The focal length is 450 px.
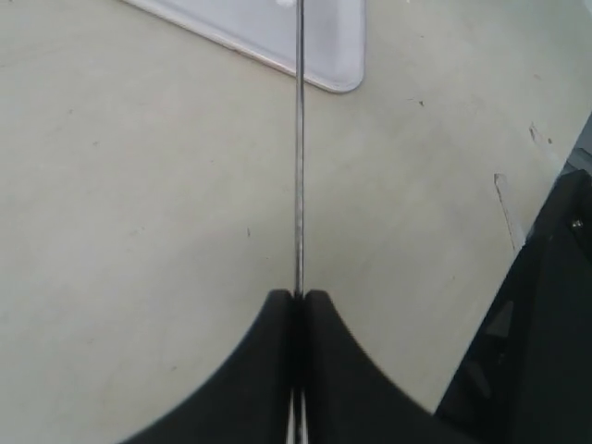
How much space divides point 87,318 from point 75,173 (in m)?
0.07

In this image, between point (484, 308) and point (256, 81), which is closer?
point (256, 81)

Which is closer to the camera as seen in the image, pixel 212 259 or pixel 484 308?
pixel 212 259

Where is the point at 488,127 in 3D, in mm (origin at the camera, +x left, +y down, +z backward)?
(-179, -69, -424)

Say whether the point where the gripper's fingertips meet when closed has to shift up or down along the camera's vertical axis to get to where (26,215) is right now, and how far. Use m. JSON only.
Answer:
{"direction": "up", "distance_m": 0.026}

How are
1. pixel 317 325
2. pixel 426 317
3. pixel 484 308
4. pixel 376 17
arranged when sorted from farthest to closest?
pixel 376 17
pixel 484 308
pixel 426 317
pixel 317 325

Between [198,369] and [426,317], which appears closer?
[198,369]

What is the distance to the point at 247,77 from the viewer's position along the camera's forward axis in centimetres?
28.2

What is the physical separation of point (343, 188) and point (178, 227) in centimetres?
11.6

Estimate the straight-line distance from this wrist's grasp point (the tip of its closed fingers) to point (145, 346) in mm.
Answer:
114

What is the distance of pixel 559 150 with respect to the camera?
0.49 metres

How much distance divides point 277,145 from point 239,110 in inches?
1.22

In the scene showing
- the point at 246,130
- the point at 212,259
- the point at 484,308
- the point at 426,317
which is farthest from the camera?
the point at 484,308

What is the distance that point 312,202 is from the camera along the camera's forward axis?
0.28 meters

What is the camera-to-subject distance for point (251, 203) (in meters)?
0.26

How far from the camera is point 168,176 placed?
0.23m

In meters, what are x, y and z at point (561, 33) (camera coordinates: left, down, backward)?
(-0.340, -0.214, -0.587)

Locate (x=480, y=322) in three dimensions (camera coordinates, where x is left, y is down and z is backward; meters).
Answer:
(-0.136, 0.088, -0.336)

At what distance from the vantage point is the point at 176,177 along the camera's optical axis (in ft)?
0.78

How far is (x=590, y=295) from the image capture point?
1.315 feet

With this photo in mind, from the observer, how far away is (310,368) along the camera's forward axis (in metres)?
0.09

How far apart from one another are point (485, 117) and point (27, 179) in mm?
377

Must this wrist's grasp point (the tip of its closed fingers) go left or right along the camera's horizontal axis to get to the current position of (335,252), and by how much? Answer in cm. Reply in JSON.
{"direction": "right", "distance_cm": 2.3}

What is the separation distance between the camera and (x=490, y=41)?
0.47 m

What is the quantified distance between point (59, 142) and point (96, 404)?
0.12m

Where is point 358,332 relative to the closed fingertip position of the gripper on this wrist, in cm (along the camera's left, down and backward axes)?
(-3.6, 4.6, -15.2)

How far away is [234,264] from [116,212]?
0.06m
